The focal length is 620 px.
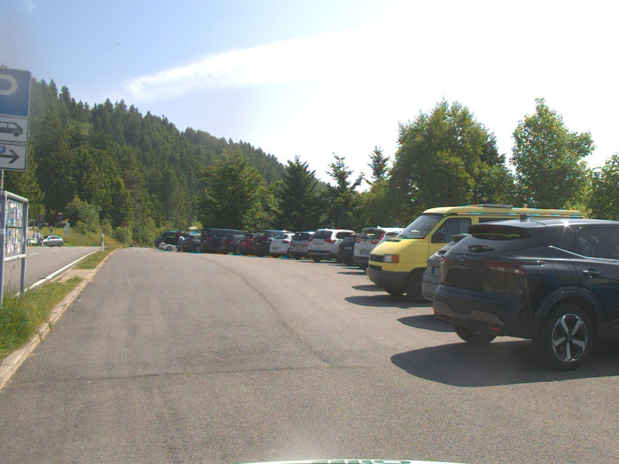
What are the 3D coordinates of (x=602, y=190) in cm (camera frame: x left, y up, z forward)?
(-920, 124, 1933)

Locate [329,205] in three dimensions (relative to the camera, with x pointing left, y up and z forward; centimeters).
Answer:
(-170, 217, 5270)

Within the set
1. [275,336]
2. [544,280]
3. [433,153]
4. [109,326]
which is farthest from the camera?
[433,153]

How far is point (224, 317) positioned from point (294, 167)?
1711 inches

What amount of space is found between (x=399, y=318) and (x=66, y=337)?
514 centimetres

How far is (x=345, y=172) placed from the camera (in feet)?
175

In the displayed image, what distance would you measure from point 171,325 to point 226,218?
5026 cm

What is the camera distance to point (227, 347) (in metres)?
7.93

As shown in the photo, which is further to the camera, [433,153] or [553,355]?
[433,153]

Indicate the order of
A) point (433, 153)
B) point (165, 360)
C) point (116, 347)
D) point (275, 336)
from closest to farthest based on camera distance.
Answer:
point (165, 360)
point (116, 347)
point (275, 336)
point (433, 153)

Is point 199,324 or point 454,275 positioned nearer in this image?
point 454,275

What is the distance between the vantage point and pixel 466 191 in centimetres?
3508

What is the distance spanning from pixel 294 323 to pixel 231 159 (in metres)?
51.0

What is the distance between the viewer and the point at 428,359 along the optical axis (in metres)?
7.15

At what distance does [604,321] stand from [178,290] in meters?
10.5

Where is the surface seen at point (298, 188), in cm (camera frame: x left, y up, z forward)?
(91, 351, 5354)

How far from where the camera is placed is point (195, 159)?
6939 centimetres

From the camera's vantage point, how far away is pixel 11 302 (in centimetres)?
1259

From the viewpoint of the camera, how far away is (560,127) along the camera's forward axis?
34209 millimetres

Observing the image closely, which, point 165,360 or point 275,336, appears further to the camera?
point 275,336

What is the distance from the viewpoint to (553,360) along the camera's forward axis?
6667 mm

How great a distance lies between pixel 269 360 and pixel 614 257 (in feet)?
13.1

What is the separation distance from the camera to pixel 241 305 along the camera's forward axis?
39.9 ft
